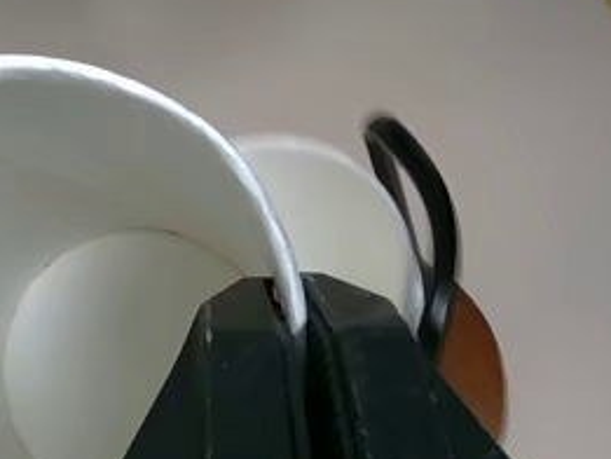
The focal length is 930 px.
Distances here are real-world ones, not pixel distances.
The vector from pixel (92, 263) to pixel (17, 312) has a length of 1.5 centimeters.
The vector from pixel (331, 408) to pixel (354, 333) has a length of 0.8 centimeters.
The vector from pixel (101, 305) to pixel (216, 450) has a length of 9.0 centimeters.
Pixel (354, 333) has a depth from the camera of 7.8 centimeters.
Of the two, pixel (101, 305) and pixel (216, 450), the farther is pixel (101, 305).
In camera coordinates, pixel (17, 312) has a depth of 15.0 centimeters.
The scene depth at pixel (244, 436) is 6.6 centimeters.
